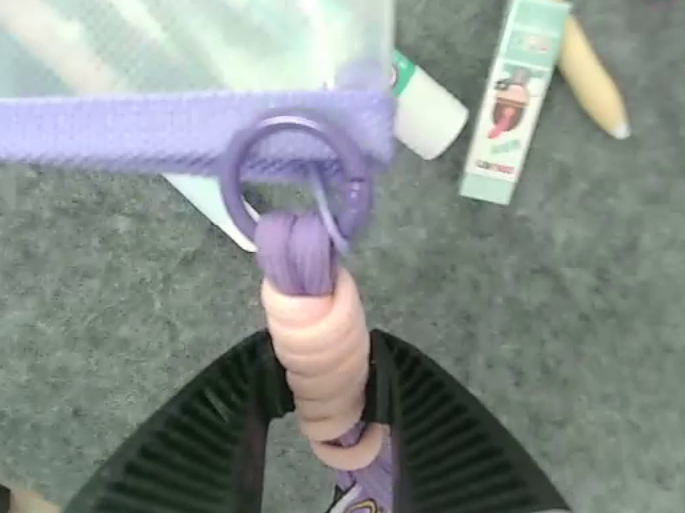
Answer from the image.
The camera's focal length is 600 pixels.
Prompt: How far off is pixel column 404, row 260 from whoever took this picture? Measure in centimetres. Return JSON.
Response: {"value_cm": 20.3}

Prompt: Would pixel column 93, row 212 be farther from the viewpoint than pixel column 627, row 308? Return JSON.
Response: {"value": false}

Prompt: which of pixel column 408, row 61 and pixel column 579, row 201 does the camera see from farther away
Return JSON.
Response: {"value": "pixel column 579, row 201"}

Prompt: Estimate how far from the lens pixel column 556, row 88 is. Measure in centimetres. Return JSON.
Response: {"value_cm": 19.3}

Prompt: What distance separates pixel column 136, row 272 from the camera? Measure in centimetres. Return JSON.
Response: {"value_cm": 19.3}

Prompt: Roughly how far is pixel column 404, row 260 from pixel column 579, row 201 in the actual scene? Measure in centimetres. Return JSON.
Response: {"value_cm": 6.5}

